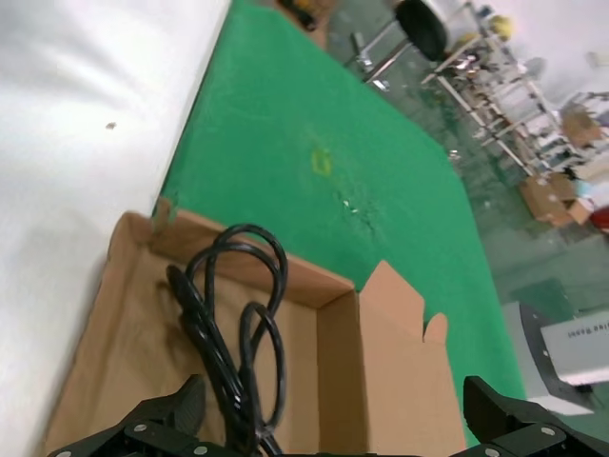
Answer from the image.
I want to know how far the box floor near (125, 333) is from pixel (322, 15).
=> 63.7 inches
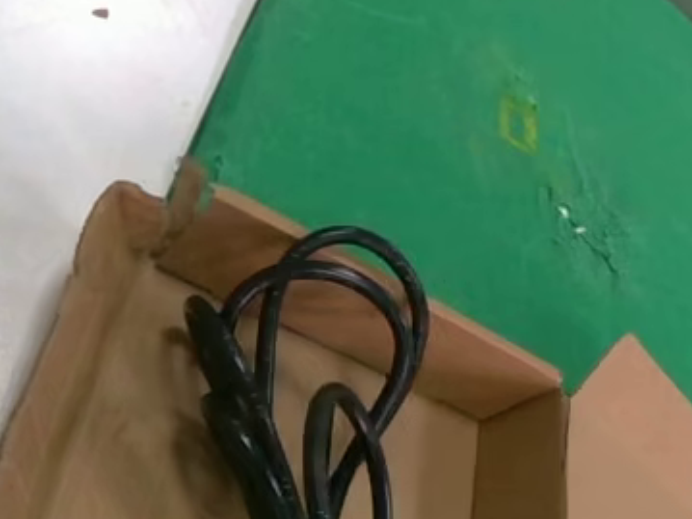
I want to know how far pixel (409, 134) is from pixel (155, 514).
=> 9.6 inches
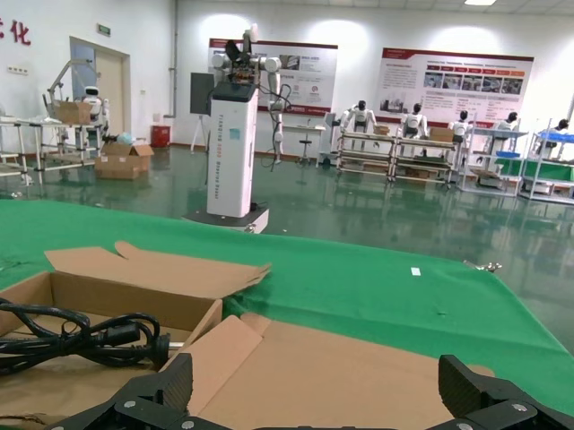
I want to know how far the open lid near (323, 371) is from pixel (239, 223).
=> 86.6 inches
